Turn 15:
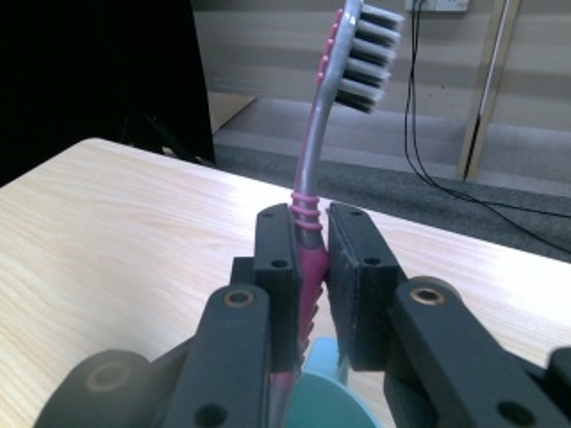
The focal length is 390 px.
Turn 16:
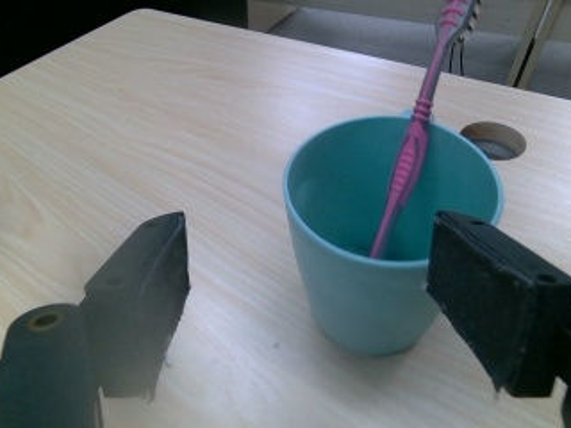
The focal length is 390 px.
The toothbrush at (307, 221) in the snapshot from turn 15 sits 0.10 m from the camera.
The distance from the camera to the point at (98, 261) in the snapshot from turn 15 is 0.39 m.
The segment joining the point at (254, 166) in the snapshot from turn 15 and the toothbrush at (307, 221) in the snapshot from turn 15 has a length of 1.67 m.
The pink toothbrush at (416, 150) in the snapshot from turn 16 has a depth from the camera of 0.18 m.
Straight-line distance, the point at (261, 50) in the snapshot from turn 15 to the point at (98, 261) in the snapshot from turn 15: 1.35 m.
